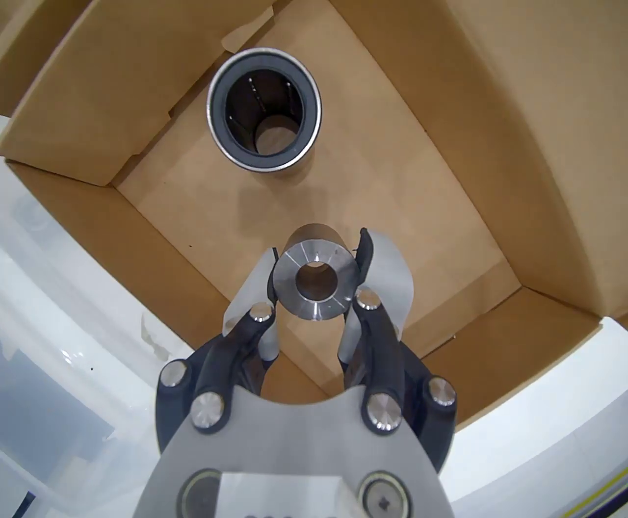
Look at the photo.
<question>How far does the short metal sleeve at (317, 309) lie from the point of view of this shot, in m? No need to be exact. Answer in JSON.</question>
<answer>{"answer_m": 0.11}</answer>
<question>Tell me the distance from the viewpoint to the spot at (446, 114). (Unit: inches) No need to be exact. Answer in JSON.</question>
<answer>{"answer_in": 5}</answer>
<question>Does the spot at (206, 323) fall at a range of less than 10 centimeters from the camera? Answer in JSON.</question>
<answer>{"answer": false}</answer>
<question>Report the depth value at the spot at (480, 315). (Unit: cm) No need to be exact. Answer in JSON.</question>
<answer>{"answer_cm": 20}</answer>
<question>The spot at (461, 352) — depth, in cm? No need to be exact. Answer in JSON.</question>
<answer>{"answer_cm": 19}</answer>
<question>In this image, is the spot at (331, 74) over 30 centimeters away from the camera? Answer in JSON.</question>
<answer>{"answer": false}</answer>
